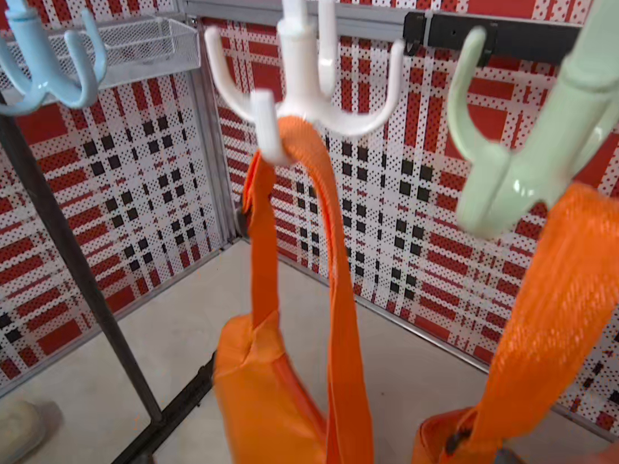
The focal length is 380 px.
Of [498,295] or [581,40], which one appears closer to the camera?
[581,40]

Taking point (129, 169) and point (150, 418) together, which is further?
point (129, 169)

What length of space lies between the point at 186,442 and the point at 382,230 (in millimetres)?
439

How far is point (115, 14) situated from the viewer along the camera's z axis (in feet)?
2.072

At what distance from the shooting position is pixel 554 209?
4.85 inches

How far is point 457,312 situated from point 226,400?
1.491 ft

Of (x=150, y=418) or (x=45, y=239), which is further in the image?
(x=45, y=239)

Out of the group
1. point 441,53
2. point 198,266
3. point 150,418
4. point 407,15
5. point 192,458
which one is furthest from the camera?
point 198,266

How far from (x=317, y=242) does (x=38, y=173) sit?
531mm

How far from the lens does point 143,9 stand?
2.178 feet

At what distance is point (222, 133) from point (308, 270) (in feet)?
1.078

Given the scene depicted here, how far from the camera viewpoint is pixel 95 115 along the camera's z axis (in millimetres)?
657

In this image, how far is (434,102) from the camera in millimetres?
504

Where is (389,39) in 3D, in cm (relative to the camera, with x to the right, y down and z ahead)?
(9.5, -21.1, 46.7)

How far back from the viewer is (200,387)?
1.888 ft

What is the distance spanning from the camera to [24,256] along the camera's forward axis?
629mm

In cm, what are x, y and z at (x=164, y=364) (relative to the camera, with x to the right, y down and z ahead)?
(-24.4, 21.0, 63.1)

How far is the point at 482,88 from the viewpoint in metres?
0.459

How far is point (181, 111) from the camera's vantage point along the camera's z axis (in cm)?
77.6

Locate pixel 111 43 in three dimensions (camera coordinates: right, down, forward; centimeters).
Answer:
(-30.4, -26.7, 61.3)

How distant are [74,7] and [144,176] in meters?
0.269

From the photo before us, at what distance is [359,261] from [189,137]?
0.426m

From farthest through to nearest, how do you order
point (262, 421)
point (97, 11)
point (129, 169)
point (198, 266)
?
point (198, 266) → point (129, 169) → point (97, 11) → point (262, 421)
